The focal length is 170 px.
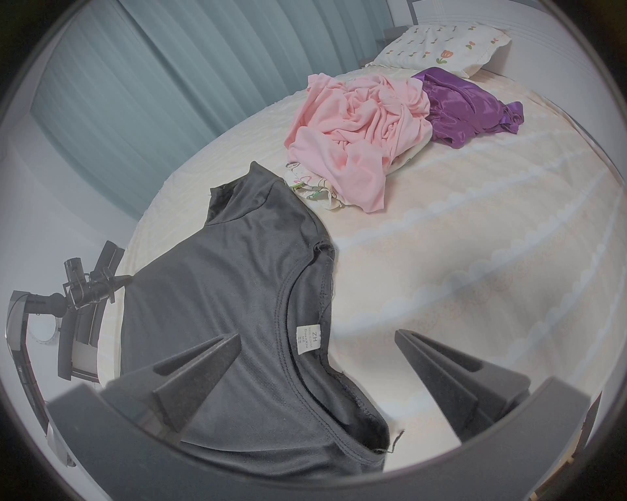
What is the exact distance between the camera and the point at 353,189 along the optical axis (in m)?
0.156

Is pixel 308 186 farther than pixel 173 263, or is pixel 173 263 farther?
pixel 173 263

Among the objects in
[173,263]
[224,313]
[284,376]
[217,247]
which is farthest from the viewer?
[173,263]

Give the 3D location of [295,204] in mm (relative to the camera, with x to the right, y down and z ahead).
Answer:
(-21, -56, 201)

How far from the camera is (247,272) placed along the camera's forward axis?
0.198 metres

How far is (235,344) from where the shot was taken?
0.082 meters

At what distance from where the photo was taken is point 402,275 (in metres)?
0.137

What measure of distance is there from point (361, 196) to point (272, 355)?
173mm

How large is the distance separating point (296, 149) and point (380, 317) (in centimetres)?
24.2

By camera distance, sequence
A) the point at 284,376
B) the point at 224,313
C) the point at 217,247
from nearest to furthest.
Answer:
the point at 284,376
the point at 224,313
the point at 217,247

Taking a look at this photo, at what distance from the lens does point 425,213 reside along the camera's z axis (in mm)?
156

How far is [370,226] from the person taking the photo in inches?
6.76

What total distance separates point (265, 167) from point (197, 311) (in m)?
0.296

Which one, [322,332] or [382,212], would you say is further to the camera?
[382,212]

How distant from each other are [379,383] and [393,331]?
43 mm

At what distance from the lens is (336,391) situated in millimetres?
102

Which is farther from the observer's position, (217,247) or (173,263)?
(173,263)

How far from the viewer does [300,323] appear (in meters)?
0.143

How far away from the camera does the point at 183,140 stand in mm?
1076

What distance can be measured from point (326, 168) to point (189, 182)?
26.68 inches

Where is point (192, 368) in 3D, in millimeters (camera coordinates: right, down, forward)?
(-46, 45, 48)

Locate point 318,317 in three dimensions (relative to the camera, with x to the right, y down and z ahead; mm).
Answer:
(5, 58, 142)

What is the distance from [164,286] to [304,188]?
332 millimetres
